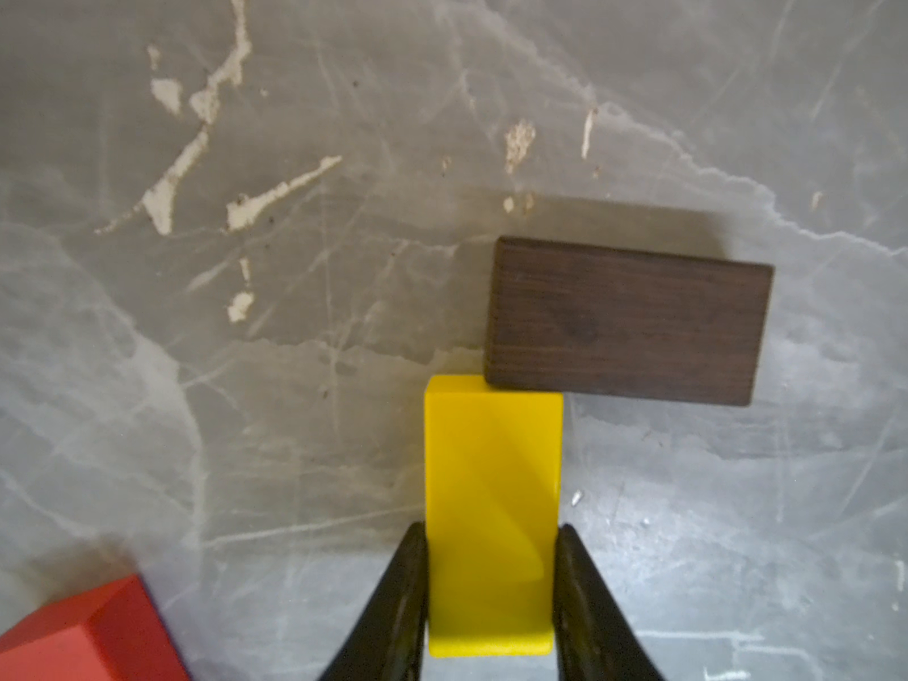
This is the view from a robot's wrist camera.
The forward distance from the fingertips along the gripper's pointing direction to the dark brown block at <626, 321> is 0.011 m.
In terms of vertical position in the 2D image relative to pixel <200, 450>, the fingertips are further down.
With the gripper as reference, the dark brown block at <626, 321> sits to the right.
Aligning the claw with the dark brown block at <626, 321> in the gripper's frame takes 0.030 m to the right and 0.053 m up.
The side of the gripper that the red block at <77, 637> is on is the left.
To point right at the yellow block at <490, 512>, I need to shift 0.001 m to the right and 0.016 m up.
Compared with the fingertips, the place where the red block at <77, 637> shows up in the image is lower.
